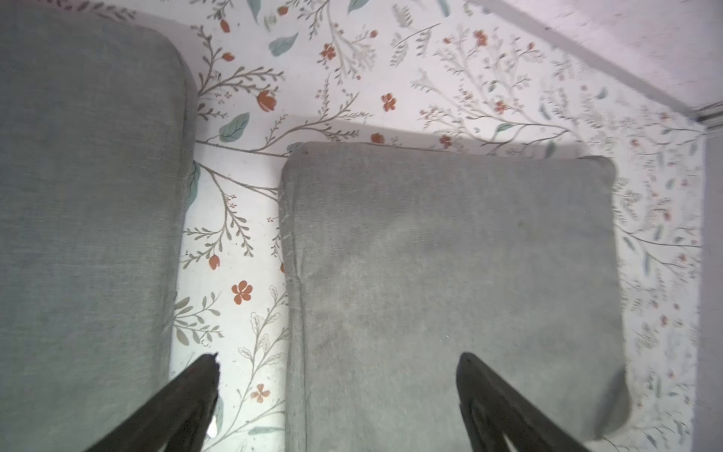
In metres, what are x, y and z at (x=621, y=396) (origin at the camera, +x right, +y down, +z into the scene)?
(0.315, 0.185, 0.289)

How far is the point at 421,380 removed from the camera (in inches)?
7.85

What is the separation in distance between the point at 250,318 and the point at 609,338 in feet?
1.25

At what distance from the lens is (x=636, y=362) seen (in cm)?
32.0

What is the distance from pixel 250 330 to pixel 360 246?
103mm

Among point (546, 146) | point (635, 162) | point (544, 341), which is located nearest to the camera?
point (544, 341)

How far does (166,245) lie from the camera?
0.542 ft

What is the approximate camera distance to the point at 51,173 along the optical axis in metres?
0.14

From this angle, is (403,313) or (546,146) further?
(546,146)

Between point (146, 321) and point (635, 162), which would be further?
point (635, 162)

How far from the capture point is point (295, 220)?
0.613ft

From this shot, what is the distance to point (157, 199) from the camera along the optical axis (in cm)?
16.0

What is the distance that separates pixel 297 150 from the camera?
0.19 meters

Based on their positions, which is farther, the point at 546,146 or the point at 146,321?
the point at 546,146

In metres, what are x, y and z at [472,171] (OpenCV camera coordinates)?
(0.115, -0.045, 0.232)

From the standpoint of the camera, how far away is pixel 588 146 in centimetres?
30.7

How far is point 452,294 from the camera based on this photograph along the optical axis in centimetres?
21.0

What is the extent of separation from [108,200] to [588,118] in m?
0.48

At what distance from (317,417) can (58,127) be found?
0.778 feet

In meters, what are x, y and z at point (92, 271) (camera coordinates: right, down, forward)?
(-0.146, 0.026, 0.145)

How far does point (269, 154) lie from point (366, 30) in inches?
5.38

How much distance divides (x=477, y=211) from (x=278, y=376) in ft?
0.70

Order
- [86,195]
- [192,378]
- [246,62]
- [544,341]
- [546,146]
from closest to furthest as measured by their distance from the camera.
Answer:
[192,378] → [86,195] → [246,62] → [544,341] → [546,146]
